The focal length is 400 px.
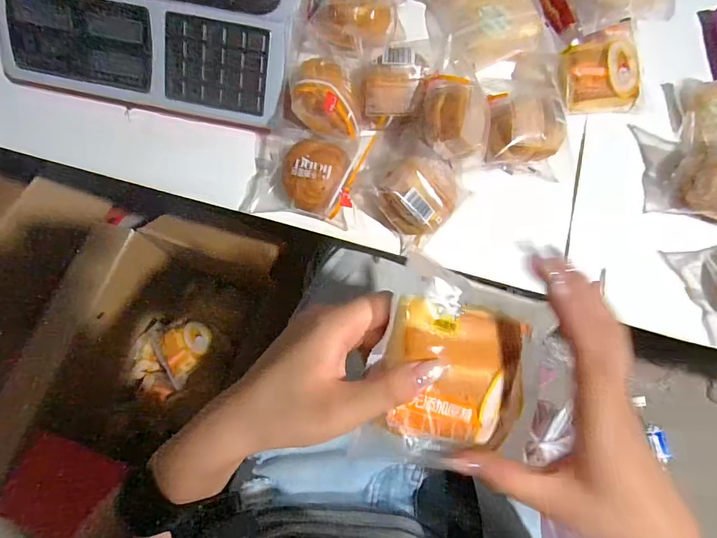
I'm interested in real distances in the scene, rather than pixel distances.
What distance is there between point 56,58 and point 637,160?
2.254ft

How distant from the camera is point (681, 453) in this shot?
0.907 meters

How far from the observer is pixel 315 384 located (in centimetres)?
20.1

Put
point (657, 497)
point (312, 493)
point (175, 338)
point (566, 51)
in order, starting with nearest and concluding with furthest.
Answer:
point (657, 497) < point (312, 493) < point (566, 51) < point (175, 338)

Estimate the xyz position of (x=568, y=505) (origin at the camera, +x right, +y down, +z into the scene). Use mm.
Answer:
(99, 112, 194)

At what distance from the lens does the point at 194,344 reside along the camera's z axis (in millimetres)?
711

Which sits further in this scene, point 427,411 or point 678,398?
point 678,398

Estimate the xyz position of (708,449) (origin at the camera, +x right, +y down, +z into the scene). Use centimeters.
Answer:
(73.9, 38.1, 87.8)

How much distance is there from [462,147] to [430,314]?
0.827 feet

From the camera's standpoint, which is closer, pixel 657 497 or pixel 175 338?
pixel 657 497

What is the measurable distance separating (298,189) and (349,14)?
0.688 ft

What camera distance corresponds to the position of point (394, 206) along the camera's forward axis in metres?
0.419

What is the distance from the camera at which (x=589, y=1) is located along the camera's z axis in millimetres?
464

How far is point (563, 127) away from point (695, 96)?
190 mm

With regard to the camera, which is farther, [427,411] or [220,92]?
[220,92]

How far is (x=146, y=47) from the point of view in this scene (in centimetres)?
43.3

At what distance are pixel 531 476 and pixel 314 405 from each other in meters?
0.115

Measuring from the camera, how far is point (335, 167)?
0.426 metres

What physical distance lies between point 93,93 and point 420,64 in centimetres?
38.3

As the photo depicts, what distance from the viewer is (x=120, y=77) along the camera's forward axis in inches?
17.58

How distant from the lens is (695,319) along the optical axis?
0.443 meters

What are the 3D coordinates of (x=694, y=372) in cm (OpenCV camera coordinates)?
(70.8, 21.9, 87.5)

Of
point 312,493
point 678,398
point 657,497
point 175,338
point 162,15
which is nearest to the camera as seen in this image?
point 657,497
